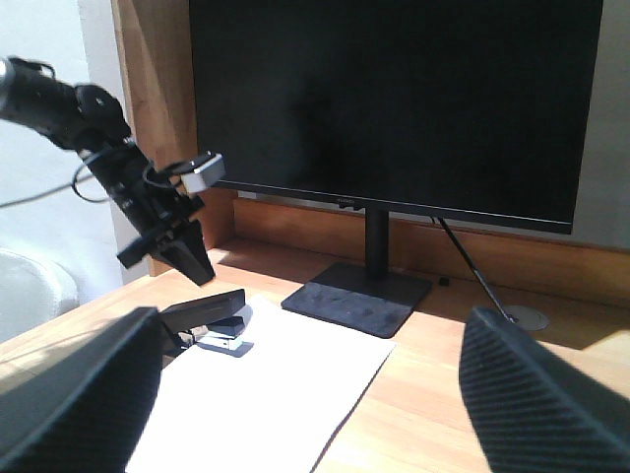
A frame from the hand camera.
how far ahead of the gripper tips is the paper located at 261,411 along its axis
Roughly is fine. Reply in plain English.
Depth-wise, along the approach, the paper located at 261,411 lies in front of the fingers by 29 cm.
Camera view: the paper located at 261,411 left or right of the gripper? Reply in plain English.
Relative to the end effector, the paper located at 261,411 falls on the left.
